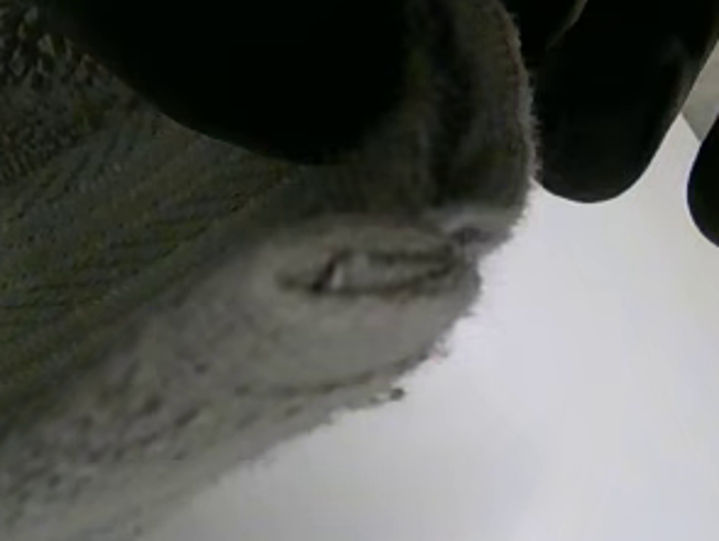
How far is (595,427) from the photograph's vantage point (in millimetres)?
389

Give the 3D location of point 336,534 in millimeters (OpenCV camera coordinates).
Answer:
(-6, 74, 274)

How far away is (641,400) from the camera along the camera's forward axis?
1.404 feet

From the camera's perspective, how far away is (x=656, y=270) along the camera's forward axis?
20.50 inches

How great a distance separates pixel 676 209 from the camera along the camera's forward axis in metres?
0.598

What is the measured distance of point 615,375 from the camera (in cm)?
42.4

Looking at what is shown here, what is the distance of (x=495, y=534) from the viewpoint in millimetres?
314

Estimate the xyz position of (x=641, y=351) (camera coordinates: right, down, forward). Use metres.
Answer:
(0.137, 0.039, 0.455)

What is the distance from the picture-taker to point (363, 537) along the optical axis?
27.9cm

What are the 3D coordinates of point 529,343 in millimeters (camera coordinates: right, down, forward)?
(70, 30, 393)

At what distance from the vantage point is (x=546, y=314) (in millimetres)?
415

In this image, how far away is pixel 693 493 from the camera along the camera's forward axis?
0.409 m
